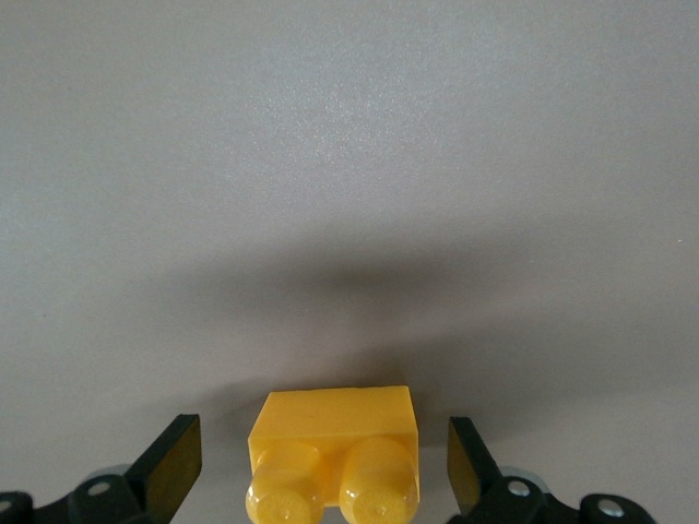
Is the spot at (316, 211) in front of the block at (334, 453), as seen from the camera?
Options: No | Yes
No
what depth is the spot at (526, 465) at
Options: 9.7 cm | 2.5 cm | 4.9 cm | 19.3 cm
19.3 cm
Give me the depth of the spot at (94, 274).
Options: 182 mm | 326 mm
182 mm
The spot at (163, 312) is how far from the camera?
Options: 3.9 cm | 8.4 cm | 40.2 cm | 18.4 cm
18.4 cm
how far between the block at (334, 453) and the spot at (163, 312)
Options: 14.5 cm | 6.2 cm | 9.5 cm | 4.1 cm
9.5 cm
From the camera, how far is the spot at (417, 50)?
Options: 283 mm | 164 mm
164 mm
